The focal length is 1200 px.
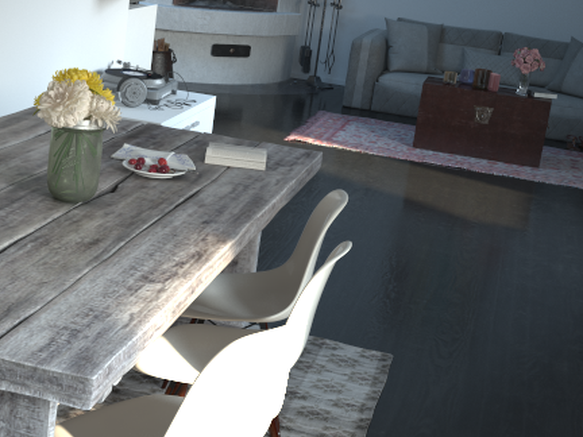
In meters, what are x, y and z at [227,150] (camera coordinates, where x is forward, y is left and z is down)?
(4.01, 0.22, -0.23)

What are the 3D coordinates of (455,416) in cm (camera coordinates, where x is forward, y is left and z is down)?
(422, -57, 69)

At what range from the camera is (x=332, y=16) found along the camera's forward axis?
11.4 m

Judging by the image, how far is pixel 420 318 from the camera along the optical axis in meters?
5.18

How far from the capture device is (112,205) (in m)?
3.29

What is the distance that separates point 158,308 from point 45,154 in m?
1.38

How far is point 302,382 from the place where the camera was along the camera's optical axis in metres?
4.30

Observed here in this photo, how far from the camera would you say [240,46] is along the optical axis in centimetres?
1082

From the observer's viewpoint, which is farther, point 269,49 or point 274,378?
point 269,49

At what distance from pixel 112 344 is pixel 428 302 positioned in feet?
10.7

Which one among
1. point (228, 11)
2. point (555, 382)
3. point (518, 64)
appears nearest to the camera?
point (555, 382)

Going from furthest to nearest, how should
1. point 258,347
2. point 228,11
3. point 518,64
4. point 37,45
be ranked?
point 228,11 → point 518,64 → point 37,45 → point 258,347

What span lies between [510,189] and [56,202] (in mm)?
5199

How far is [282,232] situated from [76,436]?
357cm

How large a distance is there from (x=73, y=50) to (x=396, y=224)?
2006 millimetres

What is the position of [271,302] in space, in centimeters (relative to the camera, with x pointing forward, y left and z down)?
(383, 6, 27)

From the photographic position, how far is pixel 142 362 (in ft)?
10.4

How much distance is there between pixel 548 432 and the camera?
13.8 feet

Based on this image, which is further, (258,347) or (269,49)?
(269,49)

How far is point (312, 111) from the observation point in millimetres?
9990

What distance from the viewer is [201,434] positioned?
2501mm

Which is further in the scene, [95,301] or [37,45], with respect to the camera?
[37,45]

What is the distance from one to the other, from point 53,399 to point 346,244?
1194 millimetres
